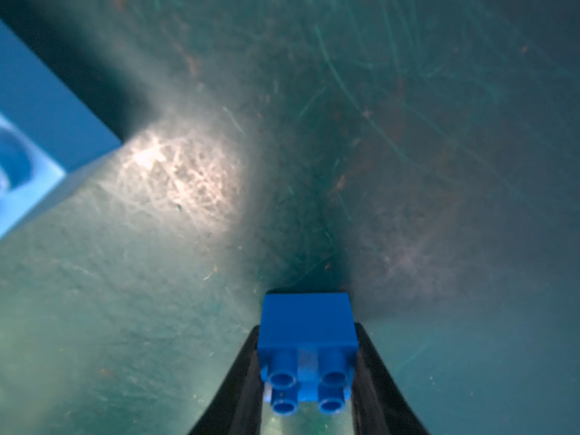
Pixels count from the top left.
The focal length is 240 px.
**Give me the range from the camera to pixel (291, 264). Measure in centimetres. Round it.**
approximately 9 centimetres

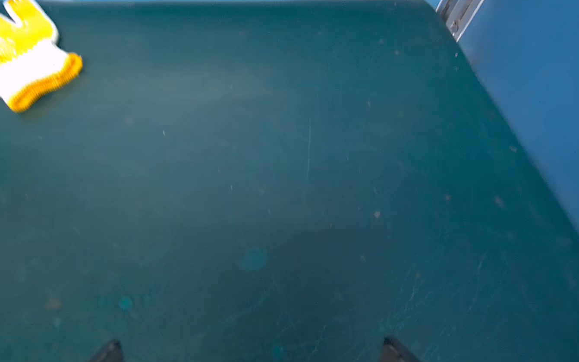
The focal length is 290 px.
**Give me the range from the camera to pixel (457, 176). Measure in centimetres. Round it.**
approximately 27 centimetres

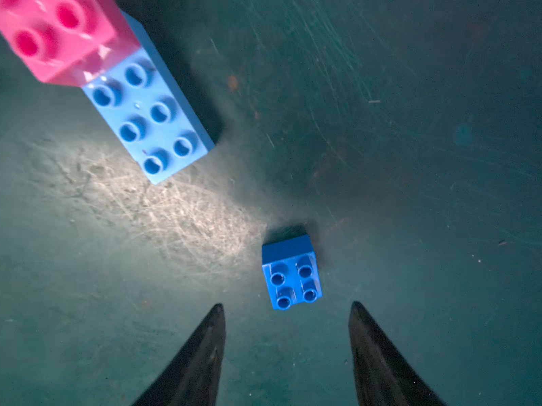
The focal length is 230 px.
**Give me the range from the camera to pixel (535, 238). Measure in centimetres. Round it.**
approximately 17 centimetres

